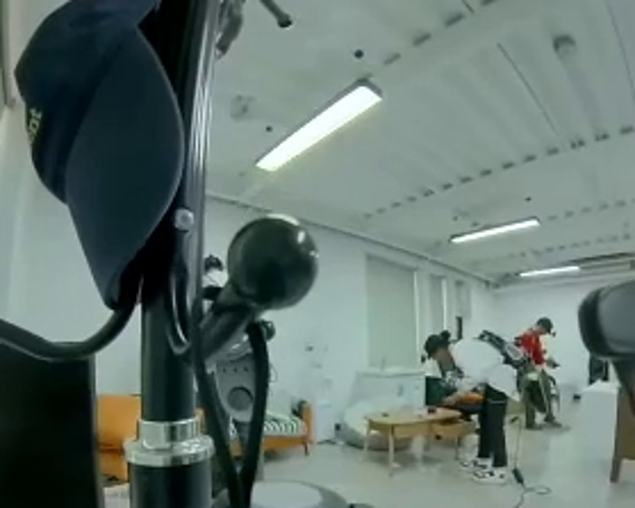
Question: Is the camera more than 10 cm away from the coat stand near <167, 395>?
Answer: Yes

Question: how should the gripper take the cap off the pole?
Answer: Pinch the cap gently by its brim and lift it clear of the hook before pulling away, so the pole doesn't tip.

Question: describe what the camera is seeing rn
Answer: A dark cap hangs on a black pole with a ball-tipped hook up close, and behind it people are working in a white room with wooden furniture and ceiling lights.

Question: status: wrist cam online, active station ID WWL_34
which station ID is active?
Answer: The active station ID is WWL_34.

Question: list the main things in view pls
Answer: A dark cap, a black pole with a ball-tipped hook, ceiling lights, a wooden table, orange seating and a few people.

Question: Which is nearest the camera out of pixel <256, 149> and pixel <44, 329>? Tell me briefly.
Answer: Pretty sure it's pixel <44, 329>.

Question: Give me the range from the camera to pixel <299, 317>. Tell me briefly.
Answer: That's 366 cm.

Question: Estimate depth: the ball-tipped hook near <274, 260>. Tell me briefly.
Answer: It's about 8 cm away.

